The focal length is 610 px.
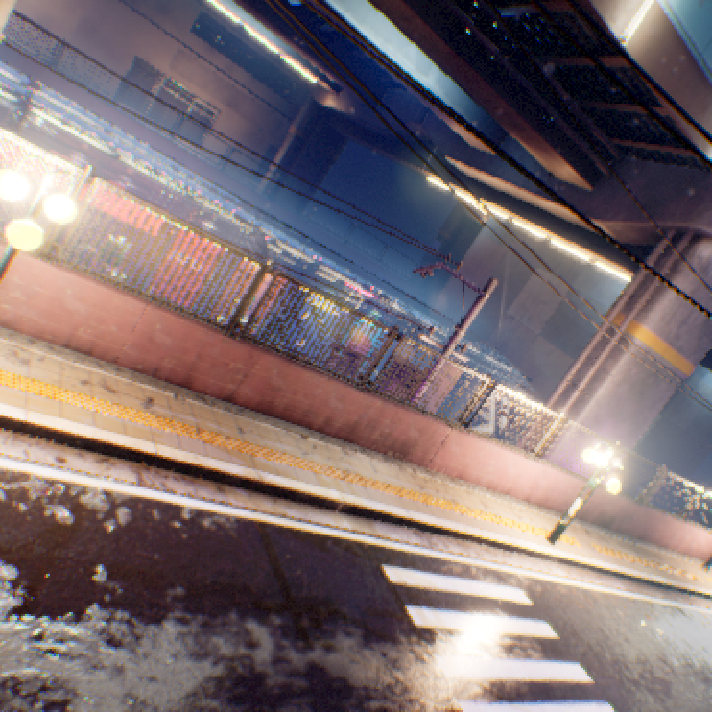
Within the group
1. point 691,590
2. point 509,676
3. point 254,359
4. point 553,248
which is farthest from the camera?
point 553,248

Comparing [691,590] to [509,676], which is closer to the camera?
[509,676]

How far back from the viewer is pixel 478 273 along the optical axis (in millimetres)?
36718

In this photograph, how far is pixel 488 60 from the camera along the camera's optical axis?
14990mm

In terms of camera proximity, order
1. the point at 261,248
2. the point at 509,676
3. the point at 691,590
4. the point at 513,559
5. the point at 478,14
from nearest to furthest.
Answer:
1. the point at 509,676
2. the point at 513,559
3. the point at 478,14
4. the point at 691,590
5. the point at 261,248

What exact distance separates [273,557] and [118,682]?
2.58 metres

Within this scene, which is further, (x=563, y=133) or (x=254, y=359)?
(x=563, y=133)

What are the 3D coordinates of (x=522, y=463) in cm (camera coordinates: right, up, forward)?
(379, -242, 1331)

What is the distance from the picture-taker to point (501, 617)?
8.88 metres

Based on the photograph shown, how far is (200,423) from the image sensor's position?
894cm

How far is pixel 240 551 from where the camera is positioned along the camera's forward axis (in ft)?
23.4

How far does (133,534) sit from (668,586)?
13778mm

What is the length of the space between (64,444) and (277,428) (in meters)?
3.52

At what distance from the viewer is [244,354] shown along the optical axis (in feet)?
31.8

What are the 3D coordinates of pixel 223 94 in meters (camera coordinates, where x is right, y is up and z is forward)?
(-9.58, 19.70, 49.23)

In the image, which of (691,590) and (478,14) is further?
(691,590)

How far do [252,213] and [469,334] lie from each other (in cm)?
1378

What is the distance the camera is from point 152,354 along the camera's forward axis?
30.1 ft

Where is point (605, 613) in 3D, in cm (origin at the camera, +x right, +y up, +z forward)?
(485, -499, 1116)

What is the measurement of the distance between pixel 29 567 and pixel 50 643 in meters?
0.81

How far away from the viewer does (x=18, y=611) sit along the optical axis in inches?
199

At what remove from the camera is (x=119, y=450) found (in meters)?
7.46

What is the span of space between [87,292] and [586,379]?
483 inches
